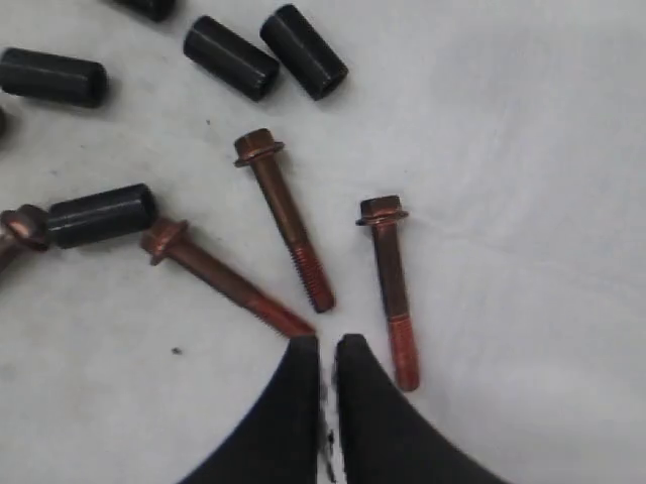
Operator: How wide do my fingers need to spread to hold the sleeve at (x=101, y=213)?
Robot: 17 mm
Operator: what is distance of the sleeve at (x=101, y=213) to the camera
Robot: 179 mm
